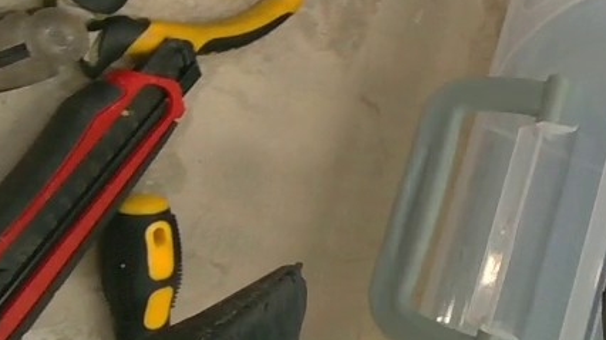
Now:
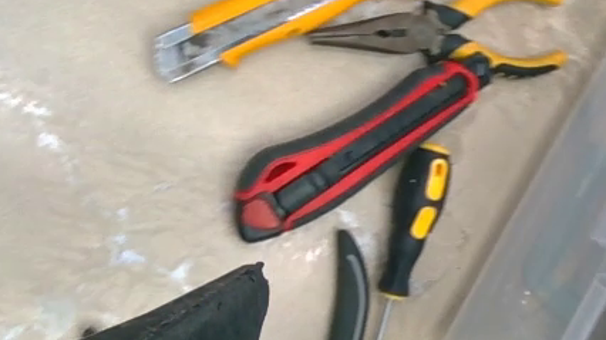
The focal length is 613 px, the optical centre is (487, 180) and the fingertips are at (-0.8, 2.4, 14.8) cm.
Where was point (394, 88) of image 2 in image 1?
[40, 140]
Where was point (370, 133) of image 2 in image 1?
[24, 232]
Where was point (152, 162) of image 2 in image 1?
out of view
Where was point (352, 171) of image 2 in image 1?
[14, 299]
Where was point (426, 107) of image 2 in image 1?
[107, 152]
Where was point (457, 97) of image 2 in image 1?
[155, 117]
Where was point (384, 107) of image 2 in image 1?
[35, 184]
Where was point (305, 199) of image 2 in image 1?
out of view
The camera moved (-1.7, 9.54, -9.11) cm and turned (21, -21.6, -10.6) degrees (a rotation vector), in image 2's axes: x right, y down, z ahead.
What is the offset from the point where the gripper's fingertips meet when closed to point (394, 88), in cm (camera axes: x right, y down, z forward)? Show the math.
In image 1: (40, 140)
Lens distortion: small
Without the rotation = (40, 140) rotated by (-21, 21.6, 10.6) degrees = (316, 307)
Shift in y = 307 - 88 = 219 px
Pixels from centre = 307 - 180 = 127 px
Depth = (focal length × move down - pixels from centre × move ahead) / shift = (613 × 9.54 - 127 × (-9.11)) / 219 = (5848.02 - (-1156.97)) / 219 = 7004.99 / 219 = 32.0 cm
Right of the camera = (x - centre x) × depth / focal length = (394 - 487) × 32.0 / 613 = -4.9 cm
Down from the camera = (y - centre y) × depth / focal length = (88 - 180) × 32.0 / 613 = -4.8 cm
From the fingertips = (right, down, depth) - fingertips = (-4.9, -4.8, 32.0) - (-0.8, 2.4, 14.8) = (-4.1, -7.2, 17.2) cm
Between the fingers? no
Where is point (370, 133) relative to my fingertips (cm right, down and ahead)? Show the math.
In image 1: (24, 232)
Lens distortion: small
Without the rotation = (24, 232) rotated by (-21, 21.6, 10.6) degrees = (278, 384)
Shift in y = 384 - 133 = 251 px
Pixels from centre = 384 - 180 = 204 px
Depth = (focal length × move down - pixels from centre × move ahead) / shift = (613 × 9.54 - 204 × (-9.11)) / 251 = (5848.02 - (-1858.44)) / 251 = 7706.46 / 251 = 30.7 cm
Right of the camera = (x - centre x) × depth / focal length = (370 - 487) × 30.7 / 613 = -5.9 cm
Down from the camera = (y - centre y) × depth / focal length = (133 - 180) × 30.7 / 613 = -2.4 cm
From the fingertips = (right, down, depth) - fingertips = (-5.9, -2.4, 30.7) - (-0.8, 2.4, 14.8) = (-5.1, -4.8, 15.9) cm
Between the fingers? no
